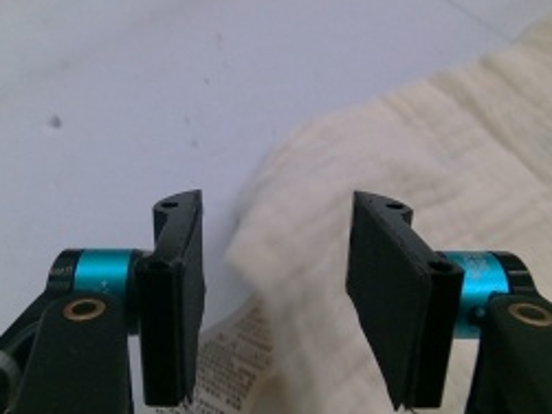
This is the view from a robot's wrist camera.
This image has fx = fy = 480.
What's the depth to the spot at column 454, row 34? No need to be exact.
236 millimeters.
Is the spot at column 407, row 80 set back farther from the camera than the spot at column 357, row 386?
Yes.
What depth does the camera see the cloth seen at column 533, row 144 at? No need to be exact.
204 millimeters.
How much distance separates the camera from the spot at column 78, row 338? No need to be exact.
62 millimeters.
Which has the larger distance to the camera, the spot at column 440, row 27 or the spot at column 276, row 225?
The spot at column 440, row 27.
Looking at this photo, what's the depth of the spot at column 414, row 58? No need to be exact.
225 millimeters.
